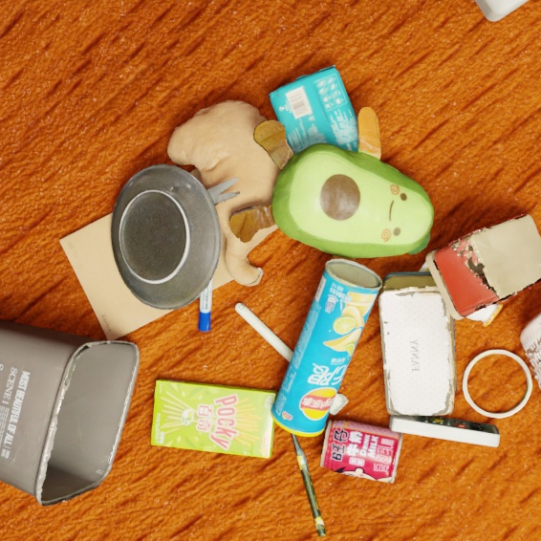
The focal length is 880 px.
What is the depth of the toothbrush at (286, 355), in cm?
112.0
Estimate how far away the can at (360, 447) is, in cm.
109.2
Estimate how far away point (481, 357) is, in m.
1.09
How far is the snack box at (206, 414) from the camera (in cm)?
112.6
